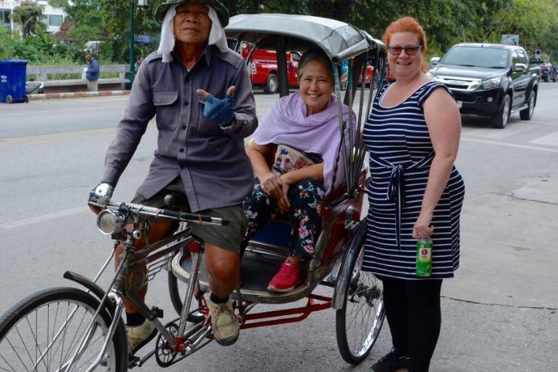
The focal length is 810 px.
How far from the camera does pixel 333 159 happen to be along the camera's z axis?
4246mm

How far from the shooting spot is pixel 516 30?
6884 cm

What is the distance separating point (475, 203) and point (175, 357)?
645 cm

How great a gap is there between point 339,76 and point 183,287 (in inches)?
80.1

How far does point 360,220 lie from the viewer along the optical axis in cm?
454

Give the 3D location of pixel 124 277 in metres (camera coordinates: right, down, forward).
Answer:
(-0.63, 0.38, 3.28)

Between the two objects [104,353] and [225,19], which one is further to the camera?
[225,19]

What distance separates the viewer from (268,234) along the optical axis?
15.3 ft

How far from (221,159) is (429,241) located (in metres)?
1.03

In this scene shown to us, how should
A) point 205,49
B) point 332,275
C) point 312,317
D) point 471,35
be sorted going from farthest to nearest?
1. point 471,35
2. point 312,317
3. point 332,275
4. point 205,49

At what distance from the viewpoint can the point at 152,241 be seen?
3.54 meters

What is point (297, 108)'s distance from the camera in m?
4.43

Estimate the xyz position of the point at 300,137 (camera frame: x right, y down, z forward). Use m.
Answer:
(0.11, -0.26, 4.35)

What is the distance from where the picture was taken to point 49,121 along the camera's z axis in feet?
52.9

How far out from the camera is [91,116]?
58.4 feet

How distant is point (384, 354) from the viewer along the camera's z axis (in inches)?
187

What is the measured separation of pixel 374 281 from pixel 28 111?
52.4 ft

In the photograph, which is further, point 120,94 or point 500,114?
point 120,94

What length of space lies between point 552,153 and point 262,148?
36.0 ft

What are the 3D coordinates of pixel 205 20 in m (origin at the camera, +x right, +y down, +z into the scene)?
(-0.33, -0.74, 3.61)

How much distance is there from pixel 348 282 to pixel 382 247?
270 millimetres

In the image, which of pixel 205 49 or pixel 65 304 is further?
pixel 205 49

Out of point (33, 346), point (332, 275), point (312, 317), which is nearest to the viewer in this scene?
point (33, 346)
